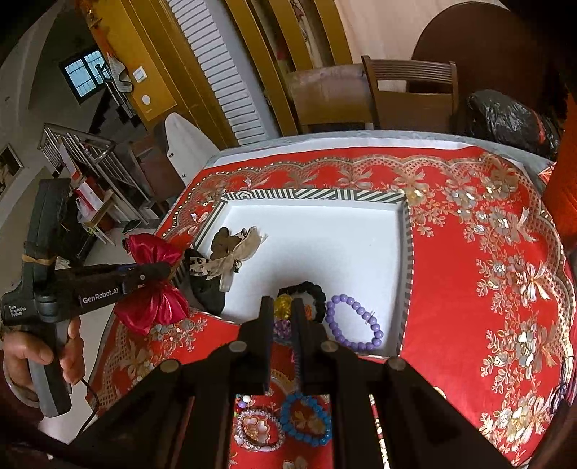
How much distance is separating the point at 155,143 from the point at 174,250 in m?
0.952

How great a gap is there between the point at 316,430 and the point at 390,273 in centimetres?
20.4

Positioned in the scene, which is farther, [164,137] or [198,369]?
[164,137]

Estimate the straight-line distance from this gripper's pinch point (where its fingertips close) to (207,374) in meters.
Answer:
0.073

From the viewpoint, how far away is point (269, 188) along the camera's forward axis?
0.435 m

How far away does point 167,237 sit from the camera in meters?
0.455

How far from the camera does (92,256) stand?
89.36 inches

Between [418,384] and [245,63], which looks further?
[245,63]

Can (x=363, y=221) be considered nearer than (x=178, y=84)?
Yes

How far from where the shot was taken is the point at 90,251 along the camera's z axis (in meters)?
2.390

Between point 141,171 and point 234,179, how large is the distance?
0.845 m

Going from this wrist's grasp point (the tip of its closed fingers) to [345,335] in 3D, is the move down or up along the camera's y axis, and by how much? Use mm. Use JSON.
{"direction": "down", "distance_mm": 62}

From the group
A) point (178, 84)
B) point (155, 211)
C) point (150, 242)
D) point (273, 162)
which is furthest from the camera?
point (155, 211)

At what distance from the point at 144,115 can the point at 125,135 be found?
241.9cm

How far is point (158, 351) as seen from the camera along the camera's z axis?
0.934 feet

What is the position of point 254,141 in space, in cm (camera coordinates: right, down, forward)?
(-13.5, -57.6, 111.0)

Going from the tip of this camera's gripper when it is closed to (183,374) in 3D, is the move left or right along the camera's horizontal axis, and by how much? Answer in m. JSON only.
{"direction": "left", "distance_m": 0.034}

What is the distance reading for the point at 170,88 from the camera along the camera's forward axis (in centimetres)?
79.6

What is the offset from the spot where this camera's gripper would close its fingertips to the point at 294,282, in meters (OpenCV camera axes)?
(0.019, 0.010, 0.158)

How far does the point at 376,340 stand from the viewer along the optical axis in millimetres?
205

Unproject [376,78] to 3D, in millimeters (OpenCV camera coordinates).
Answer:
(352, -603, 564)

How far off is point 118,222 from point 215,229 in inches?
116.85

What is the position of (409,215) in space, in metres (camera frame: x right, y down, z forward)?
(0.168, -0.040, 0.247)

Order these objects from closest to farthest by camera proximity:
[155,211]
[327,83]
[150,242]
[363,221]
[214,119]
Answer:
[150,242] < [363,221] < [327,83] < [214,119] < [155,211]

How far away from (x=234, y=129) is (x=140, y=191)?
1.525 m

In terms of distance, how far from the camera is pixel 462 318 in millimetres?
183

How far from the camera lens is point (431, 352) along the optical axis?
0.178 metres
